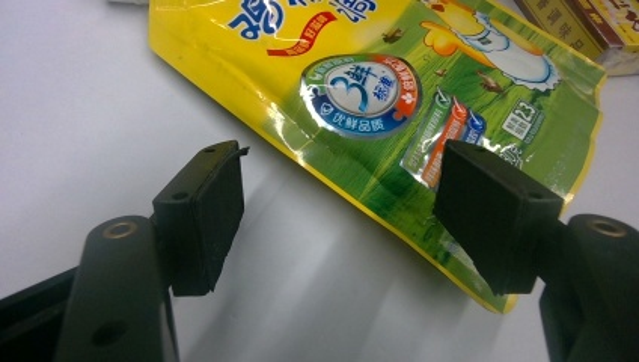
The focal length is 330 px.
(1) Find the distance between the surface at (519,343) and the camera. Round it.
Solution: Roughly 0.11 metres.
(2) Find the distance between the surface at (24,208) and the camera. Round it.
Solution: Roughly 0.10 metres.
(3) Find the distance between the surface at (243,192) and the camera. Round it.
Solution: Roughly 0.11 metres.
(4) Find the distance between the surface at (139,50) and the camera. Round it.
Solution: Roughly 0.13 metres.
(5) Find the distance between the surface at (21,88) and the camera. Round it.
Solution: Roughly 0.11 metres.
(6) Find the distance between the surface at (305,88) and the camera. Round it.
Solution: Roughly 0.11 metres.
